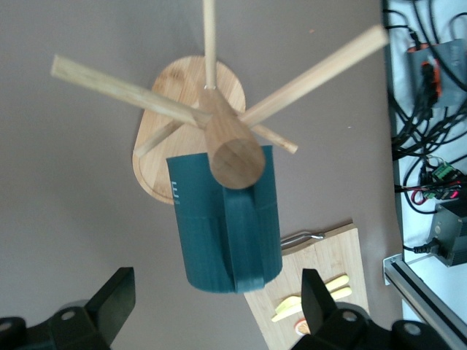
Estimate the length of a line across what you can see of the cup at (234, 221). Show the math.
Actual span ≈ 6.9 cm
Edge pixels: (178, 228), (278, 216)
Span in pixels = √((278 − 178)² + (228 − 216)²) = 101 px
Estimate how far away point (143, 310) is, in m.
0.54
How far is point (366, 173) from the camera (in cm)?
48.5
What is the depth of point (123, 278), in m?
0.14
